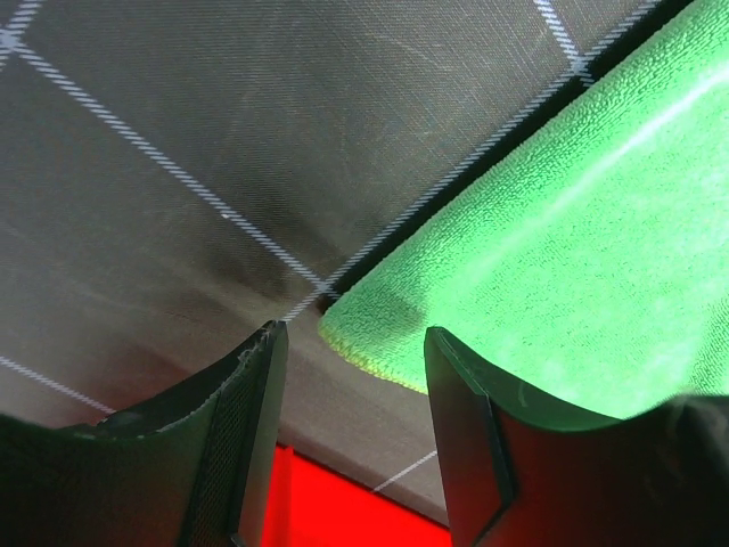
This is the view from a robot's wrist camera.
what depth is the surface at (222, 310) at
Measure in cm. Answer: It's 16.5 cm away.
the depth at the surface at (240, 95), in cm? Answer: It's roughly 12.5 cm from the lens.
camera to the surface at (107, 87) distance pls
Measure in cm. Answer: Estimated at 12.0 cm.
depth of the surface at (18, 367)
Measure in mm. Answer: Approximately 169 mm.
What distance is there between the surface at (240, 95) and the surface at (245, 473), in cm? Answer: Best guess: 9.8 cm.
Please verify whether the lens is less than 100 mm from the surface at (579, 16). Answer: No
